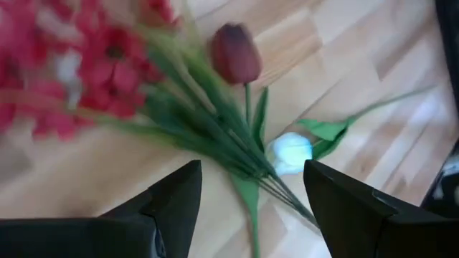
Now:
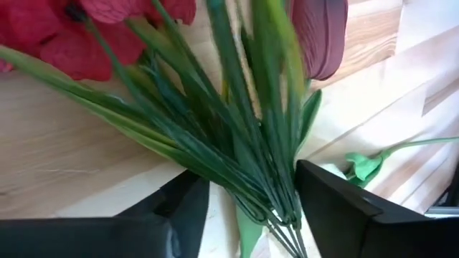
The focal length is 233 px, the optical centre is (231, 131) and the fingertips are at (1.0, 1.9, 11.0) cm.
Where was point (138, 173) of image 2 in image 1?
[163, 165]
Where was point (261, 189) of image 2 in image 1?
[238, 158]
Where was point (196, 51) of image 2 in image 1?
[170, 89]
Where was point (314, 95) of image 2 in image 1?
[263, 92]
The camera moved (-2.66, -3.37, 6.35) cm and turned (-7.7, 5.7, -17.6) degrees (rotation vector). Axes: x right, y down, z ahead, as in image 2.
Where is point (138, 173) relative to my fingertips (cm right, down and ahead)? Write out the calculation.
Same point in image 1: (163, 165)
Lens distortion: small
Corrected for the turn = (163, 165) rotated by (7.7, -5.7, 17.6) degrees = (135, 108)
Parallax in y = 108 − 173 = -65 px
Pixels from centre = 108 − 131 = -23 px
Depth = (focal length × move down − pixels from centre × move ahead) ÷ parallax = (233 × (-3.37) − (-23) × 6.35) ÷ (-65) = (-785.21 − (-146.05)) ÷ (-65) = -639.16 ÷ (-65) = 9.8 cm
Right of the camera = (x − centre x) × depth ÷ focal length = (138 − 231) × 9.8 ÷ 233 = -3.9 cm
Down from the camera = (y − centre y) × depth ÷ focal length = (173 − 131) × 9.8 ÷ 233 = 1.8 cm
From the fingertips = (right, down, depth) − fingertips = (-3.9, 1.8, 9.8) − (1.0, 1.9, 11.0) = (-4.9, -0.1, -1.2) cm
Between the fingers? maybe
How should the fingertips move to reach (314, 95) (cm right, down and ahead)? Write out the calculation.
Same point in image 1: (263, 92)
Lens distortion: small
Corrected for the turn = (263, 92) rotated by (7.7, -5.7, 17.6) degrees = (256, 68)
Parallax in x = 256 − 314 = -58 px
Pixels from centre = 256 − 231 = 25 px
Depth = (focal length × move right − pixels from centre × move ahead) ÷ parallax = (233 × (-2.66) − 25 × 6.35) ÷ (-58) = (-619.78 − 158.75) ÷ (-58) = -778.53 ÷ (-58) = 13.4 cm
Right of the camera = (x − centre x) × depth ÷ focal length = (314 − 231) × 13.4 ÷ 233 = 4.8 cm
Down from the camera = (y − centre y) × depth ÷ focal length = (95 − 131) × 13.4 ÷ 233 = -2.1 cm
From the fingertips = (right, down, depth) − fingertips = (4.8, -2.1, 13.4) − (1.0, 1.9, 11.0) = (3.8, -4.0, 2.4) cm
Between the fingers? no
